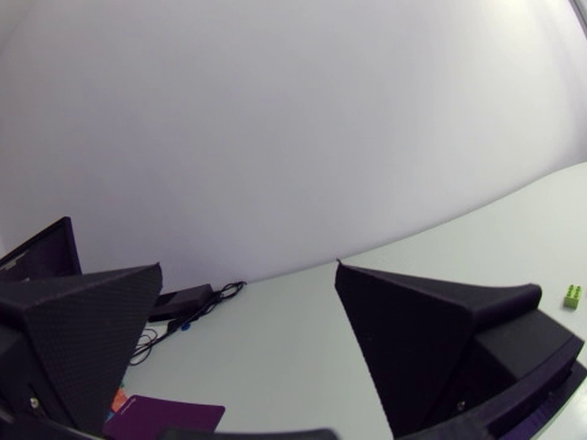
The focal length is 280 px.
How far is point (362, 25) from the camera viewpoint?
2.125 feet

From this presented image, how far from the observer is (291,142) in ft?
2.56

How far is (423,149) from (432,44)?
1.076 ft

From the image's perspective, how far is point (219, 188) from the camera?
845 millimetres

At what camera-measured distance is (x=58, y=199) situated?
3.090 ft

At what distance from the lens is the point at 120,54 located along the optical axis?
0.73m

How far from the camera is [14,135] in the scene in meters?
0.87

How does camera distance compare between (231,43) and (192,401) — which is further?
(231,43)

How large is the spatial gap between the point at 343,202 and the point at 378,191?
0.11 m

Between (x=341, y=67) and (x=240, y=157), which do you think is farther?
(x=240, y=157)

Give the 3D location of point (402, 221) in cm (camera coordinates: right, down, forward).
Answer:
(33.9, 1.0, 81.1)

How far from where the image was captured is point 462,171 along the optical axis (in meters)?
0.74

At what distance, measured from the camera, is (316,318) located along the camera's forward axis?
0.60 metres

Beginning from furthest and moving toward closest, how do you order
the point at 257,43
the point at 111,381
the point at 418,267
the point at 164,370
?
the point at 257,43 → the point at 418,267 → the point at 164,370 → the point at 111,381

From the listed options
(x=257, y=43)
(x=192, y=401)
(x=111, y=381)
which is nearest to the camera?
(x=111, y=381)

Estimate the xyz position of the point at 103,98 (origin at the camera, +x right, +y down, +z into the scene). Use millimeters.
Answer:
(-695, -452, 782)

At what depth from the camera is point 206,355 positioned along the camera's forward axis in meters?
0.58

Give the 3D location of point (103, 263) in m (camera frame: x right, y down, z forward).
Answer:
(-0.809, 0.206, 0.988)

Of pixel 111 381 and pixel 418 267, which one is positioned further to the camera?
pixel 418 267

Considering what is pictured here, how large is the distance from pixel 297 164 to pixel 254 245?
0.965 ft

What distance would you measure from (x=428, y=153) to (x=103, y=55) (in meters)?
1.19

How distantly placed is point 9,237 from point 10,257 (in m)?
1.32

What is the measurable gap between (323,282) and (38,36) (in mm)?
1697
